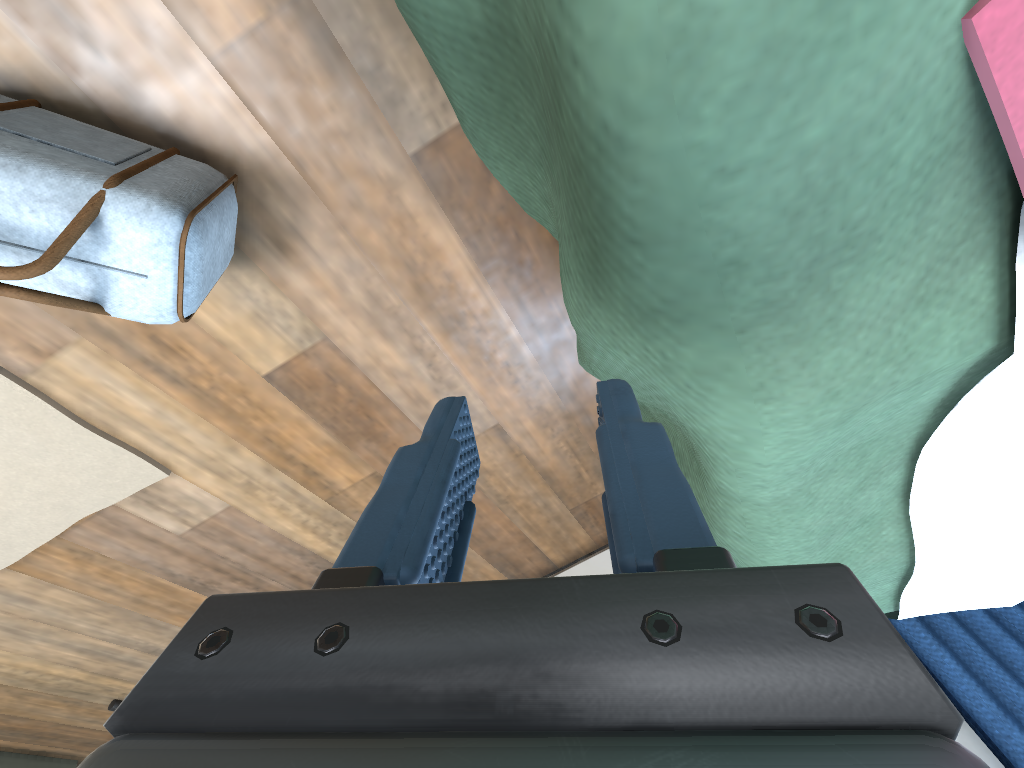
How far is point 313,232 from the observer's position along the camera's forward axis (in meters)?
0.717

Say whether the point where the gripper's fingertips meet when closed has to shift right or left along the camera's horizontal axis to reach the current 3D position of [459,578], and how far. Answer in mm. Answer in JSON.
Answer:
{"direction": "left", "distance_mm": 21}

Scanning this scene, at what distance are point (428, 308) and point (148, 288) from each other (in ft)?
1.398

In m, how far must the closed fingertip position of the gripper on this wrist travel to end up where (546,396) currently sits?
0.886

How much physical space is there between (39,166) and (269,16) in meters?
0.320

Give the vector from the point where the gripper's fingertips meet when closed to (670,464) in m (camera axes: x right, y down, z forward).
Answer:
(0.027, 0.004, -0.054)

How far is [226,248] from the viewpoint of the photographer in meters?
0.619

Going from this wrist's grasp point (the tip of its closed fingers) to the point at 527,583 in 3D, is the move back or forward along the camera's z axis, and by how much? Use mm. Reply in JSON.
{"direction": "back", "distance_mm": 89}

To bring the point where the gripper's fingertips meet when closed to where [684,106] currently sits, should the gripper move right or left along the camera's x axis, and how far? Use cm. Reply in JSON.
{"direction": "right", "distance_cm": 4.3}

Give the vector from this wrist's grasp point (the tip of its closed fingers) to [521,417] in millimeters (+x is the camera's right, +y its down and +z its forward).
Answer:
(14, 65, 904)

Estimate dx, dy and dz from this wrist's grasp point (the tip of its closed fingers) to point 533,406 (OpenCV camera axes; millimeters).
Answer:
(42, 39, 892)

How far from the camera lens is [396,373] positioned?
35.72 inches

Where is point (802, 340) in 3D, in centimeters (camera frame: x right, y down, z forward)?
(12.6, -1.9, 19.4)

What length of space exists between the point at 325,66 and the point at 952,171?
69.4 centimetres

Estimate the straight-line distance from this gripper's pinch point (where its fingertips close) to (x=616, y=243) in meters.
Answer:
0.096

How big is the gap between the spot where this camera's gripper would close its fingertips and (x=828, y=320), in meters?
0.137

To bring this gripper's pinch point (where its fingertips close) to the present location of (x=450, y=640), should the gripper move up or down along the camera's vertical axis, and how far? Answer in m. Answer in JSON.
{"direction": "down", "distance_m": 0.019}

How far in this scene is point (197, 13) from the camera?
0.543 m

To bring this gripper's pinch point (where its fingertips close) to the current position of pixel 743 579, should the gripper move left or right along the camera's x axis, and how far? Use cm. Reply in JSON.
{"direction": "right", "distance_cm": 2.2}

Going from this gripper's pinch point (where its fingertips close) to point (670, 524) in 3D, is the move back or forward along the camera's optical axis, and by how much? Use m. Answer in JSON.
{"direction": "back", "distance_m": 0.071}
